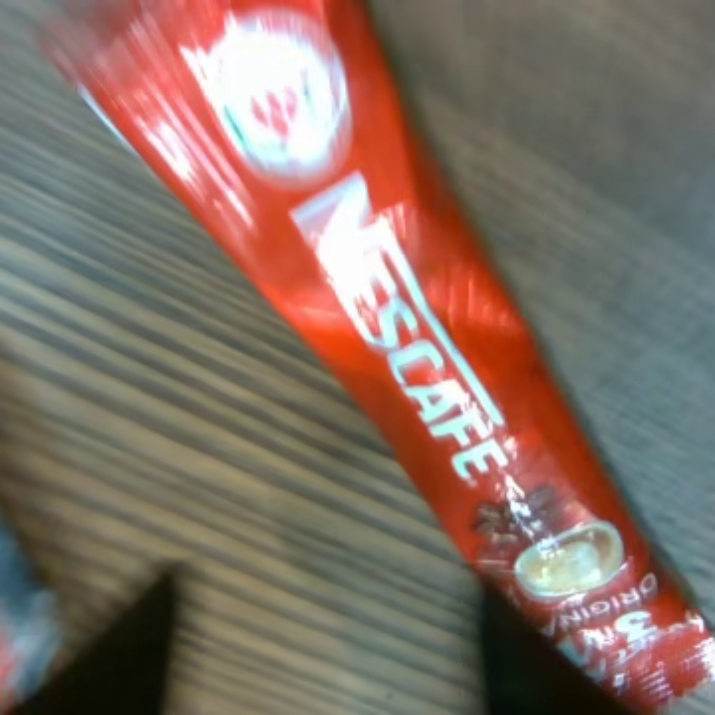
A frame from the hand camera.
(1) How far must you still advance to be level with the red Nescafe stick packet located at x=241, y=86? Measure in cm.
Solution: 0.5
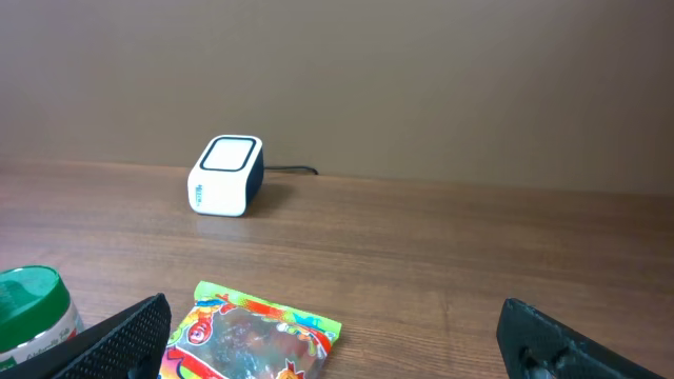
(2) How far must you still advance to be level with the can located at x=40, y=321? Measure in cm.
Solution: 10.4
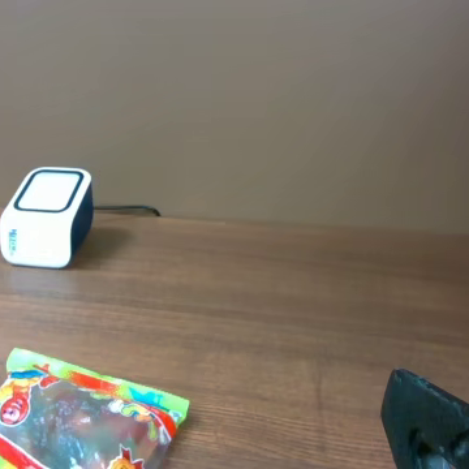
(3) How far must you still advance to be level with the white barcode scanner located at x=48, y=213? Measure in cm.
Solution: 38.4
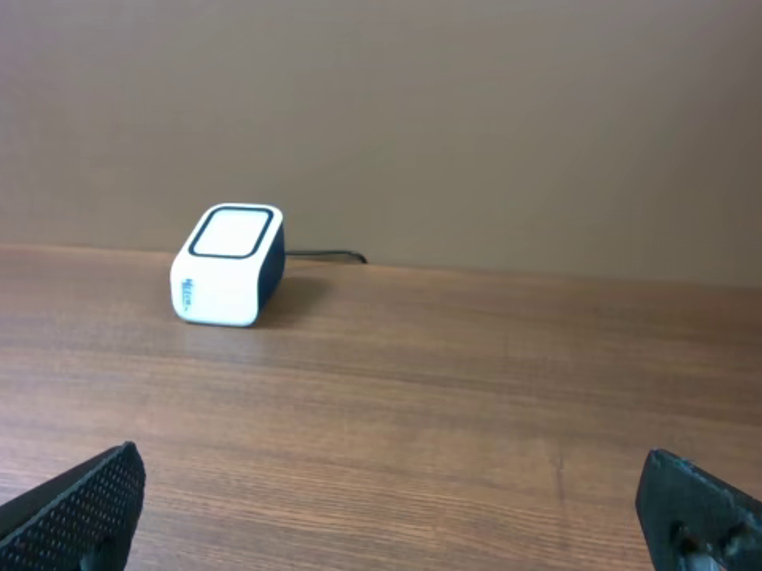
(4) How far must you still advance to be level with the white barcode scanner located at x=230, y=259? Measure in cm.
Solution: 38.4
